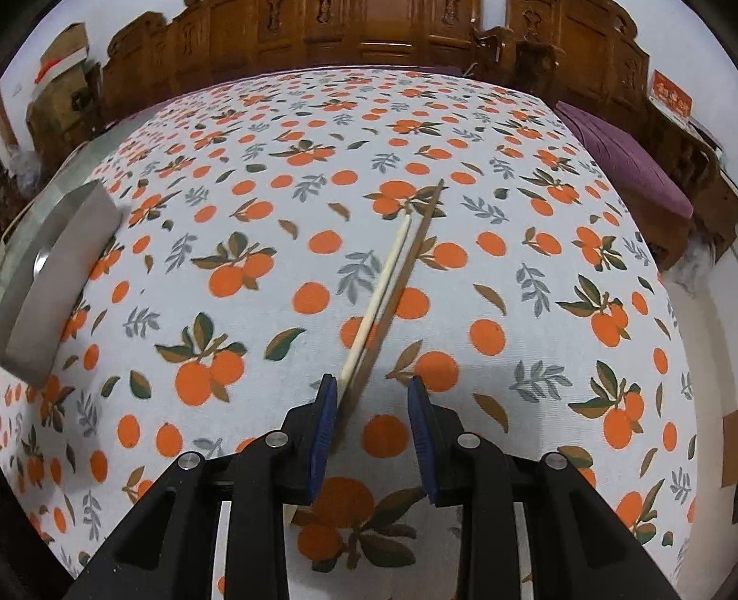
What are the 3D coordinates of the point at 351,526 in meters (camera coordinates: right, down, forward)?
(-0.008, 0.097, 0.098)

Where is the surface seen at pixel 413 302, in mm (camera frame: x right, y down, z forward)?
(24, 1, 159)

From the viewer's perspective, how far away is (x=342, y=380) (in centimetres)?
13.6

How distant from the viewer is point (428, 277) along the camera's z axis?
0.551ft

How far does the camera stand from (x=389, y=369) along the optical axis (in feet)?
0.46

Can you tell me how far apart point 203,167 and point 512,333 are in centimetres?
32.0

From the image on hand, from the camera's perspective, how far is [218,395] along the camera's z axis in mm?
131

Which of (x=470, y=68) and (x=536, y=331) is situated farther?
(x=470, y=68)

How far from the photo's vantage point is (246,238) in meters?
0.19

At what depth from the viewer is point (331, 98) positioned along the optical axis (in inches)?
13.52

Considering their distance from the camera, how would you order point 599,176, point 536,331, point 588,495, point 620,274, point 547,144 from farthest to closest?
point 547,144, point 599,176, point 620,274, point 536,331, point 588,495

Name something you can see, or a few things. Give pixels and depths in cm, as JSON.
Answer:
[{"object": "chopsticks", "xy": [408, 274], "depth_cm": 16.9}]

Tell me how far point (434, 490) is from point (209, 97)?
0.71 meters

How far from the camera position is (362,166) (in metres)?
0.23

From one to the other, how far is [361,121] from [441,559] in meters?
0.38

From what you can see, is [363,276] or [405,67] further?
[405,67]

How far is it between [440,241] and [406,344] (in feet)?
0.25

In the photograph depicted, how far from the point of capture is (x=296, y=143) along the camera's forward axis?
0.26m
